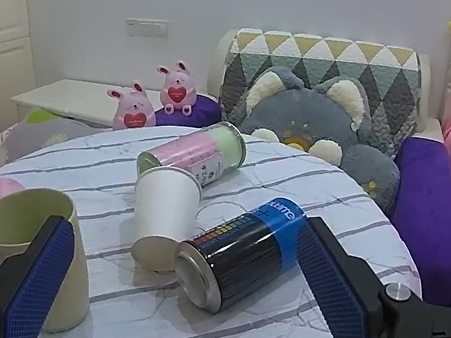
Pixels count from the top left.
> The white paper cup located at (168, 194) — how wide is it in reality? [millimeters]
55 mm, roughly.
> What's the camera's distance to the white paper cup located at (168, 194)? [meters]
I'd estimate 0.330 m.
